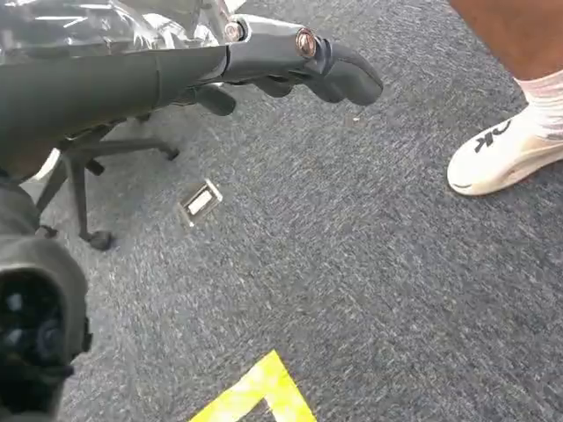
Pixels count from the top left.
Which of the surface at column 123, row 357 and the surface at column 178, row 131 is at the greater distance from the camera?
surface at column 178, row 131
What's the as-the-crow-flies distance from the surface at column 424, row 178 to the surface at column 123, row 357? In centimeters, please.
78.4
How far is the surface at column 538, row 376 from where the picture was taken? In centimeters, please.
50.7
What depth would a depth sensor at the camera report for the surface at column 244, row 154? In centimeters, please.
106.3
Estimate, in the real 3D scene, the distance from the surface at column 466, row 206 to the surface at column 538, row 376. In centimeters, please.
28.8
